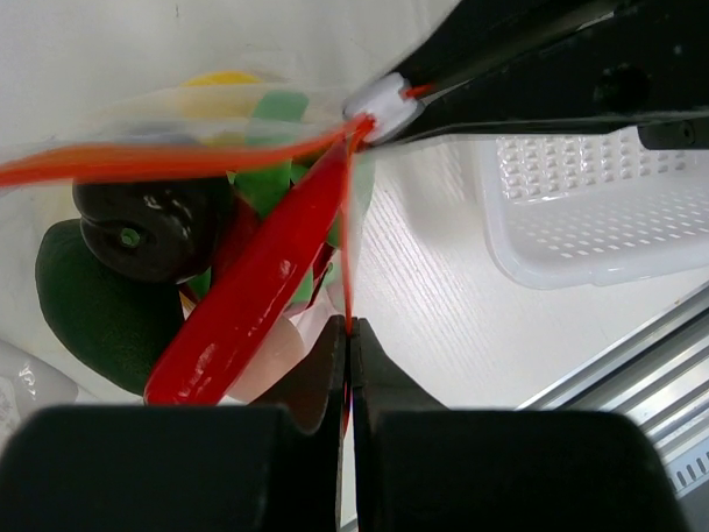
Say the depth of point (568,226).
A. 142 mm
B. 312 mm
B.

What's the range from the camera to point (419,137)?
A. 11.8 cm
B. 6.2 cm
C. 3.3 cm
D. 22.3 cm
A.

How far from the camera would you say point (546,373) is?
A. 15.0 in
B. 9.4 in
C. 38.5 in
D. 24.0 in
A.

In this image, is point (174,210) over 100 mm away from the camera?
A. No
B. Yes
B.

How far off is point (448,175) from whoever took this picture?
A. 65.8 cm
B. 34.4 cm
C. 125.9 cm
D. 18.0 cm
B.

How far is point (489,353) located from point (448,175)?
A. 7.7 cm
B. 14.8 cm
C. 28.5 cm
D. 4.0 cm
B.

